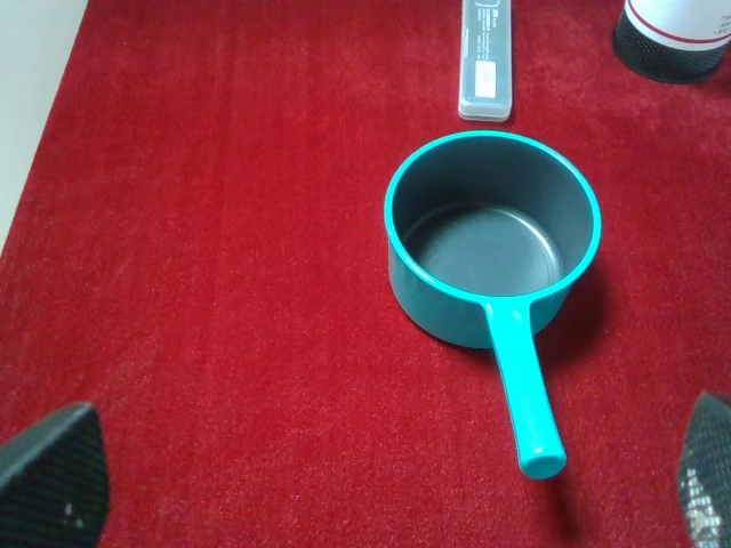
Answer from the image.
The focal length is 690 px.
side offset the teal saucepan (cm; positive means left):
-7.5
